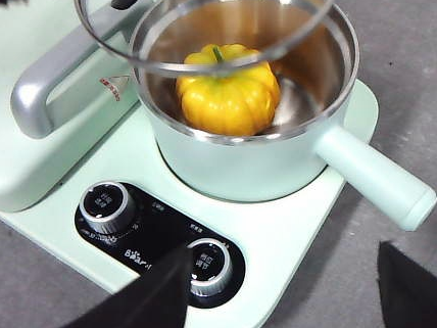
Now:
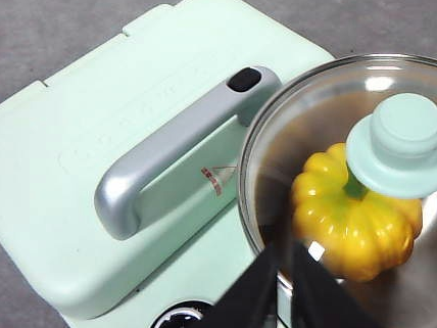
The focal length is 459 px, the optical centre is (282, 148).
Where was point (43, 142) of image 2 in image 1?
out of view
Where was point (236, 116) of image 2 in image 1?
[121, 32]
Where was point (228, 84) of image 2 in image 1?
[111, 4]
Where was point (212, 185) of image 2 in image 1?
[111, 91]
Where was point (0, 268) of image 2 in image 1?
out of view
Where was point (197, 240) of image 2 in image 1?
[106, 141]
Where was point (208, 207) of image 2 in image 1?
[111, 111]
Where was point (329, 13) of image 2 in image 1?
out of view
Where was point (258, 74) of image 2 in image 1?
out of view
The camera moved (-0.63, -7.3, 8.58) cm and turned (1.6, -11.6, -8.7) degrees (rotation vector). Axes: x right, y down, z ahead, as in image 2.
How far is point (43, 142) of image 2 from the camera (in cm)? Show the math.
Match in image 1: out of view, so can't triangulate
Depth ≈ 32.1 cm
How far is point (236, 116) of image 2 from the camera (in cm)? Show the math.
Match in image 1: (121, 32)
Lens distortion: small
Corrected for the turn = (121, 32) rotated by (-1.6, 11.6, 8.7) degrees = (237, 35)
Parallax in y = 35 − 116 = -81 px
Pixels from centre = 35 − 148 = -113 px
Depth = (focal length × move down − pixels from centre × move ahead) ÷ parallax = (459 × (-7.3) − (-113) × 8.58) ÷ (-81) = (-3350.7 − (-969.54)) ÷ (-81) = -2381.16 ÷ (-81) = 29.4 cm
